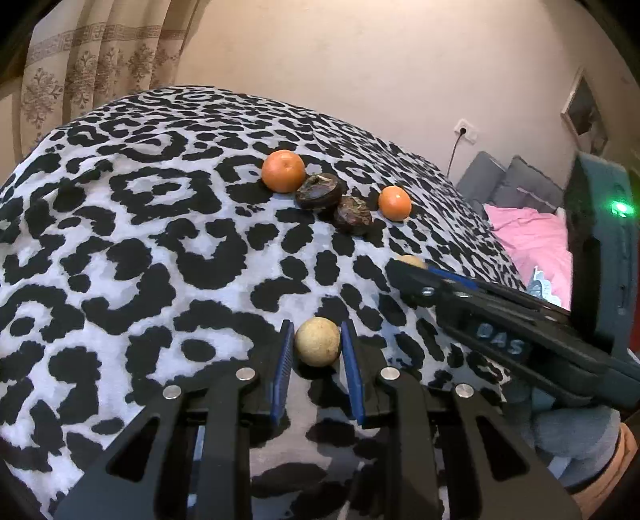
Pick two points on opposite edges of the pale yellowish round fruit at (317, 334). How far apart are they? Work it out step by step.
True size ≈ 2.6 cm
Edge pixels: (317, 316), (317, 367)
Size in pixels = 367 - 316 = 51 px
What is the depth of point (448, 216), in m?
0.35
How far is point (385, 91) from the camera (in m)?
0.94
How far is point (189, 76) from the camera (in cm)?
79.2
